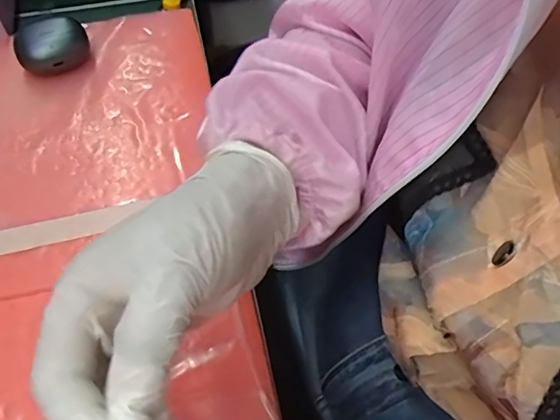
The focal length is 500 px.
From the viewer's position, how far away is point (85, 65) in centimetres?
40.7

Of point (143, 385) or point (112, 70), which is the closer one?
point (143, 385)

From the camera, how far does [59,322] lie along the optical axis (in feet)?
0.55

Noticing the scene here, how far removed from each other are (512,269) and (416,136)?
7.6 centimetres

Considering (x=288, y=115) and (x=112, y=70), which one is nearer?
(x=288, y=115)

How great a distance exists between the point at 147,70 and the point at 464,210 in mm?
294

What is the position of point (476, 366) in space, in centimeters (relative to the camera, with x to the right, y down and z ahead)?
(7.6, 6.1, 19.4)

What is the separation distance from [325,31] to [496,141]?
0.487 ft

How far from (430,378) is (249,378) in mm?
96

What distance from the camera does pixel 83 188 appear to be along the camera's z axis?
33.9cm

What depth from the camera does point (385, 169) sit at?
10.01 inches

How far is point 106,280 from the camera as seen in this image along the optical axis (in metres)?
0.17

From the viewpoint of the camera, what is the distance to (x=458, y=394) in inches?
10.12

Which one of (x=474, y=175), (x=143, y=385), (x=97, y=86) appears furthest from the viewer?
(x=97, y=86)

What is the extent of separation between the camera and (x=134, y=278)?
0.17m

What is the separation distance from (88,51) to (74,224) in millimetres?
171

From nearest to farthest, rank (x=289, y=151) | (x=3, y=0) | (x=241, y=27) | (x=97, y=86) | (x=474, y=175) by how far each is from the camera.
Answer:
1. (x=474, y=175)
2. (x=289, y=151)
3. (x=97, y=86)
4. (x=3, y=0)
5. (x=241, y=27)

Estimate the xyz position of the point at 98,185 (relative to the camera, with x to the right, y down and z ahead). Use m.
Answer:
(-0.126, -0.017, 0.341)

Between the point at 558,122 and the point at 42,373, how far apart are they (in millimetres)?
200

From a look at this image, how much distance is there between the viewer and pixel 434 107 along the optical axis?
0.737ft

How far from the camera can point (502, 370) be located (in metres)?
0.19

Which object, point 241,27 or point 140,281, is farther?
point 241,27

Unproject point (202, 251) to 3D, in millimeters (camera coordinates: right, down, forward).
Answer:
(-27, 15, 172)
